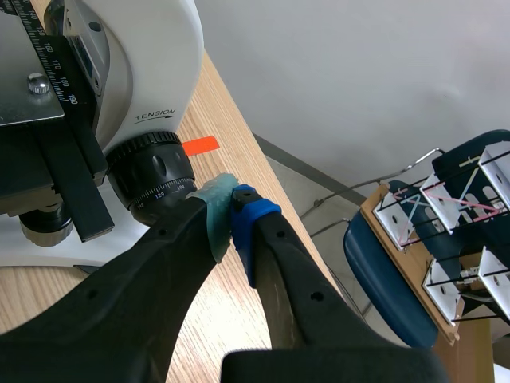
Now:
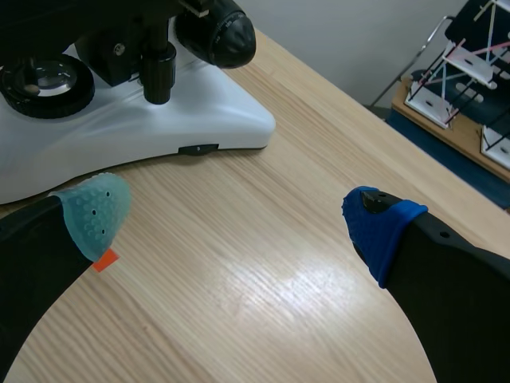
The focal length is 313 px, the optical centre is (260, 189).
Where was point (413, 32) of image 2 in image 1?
[408, 143]
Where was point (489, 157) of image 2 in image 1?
[427, 293]
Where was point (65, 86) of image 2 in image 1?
out of view
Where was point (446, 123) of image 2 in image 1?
[402, 246]
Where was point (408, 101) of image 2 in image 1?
[376, 211]
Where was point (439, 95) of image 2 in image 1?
[407, 215]
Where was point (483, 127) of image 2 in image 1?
[433, 259]
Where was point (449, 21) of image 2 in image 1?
[440, 153]
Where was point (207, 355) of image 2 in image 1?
out of view
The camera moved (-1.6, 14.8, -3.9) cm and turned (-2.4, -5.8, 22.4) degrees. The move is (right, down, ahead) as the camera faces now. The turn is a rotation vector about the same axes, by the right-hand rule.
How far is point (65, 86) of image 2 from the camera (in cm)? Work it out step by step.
In image 1: out of view, so can't triangulate
Depth ≈ 24.9 cm
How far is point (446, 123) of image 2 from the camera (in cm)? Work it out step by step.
In image 1: (402, 246)
Lens distortion: small
Corrected for the turn = (402, 246) rotated by (2.4, 5.8, -22.4) degrees = (450, 168)
Disparity in y = 168 - 123 = 45 px
Pixels from centre = 168 - 189 = -21 px
Depth = (focal length · move down - pixels from centre · move ahead) / disparity = (313 · 14.8 - (-21) · (-3.9)) / 45 = (4632.4 - 81.9) / 45 = 4550.5 / 45 = 101.1 cm
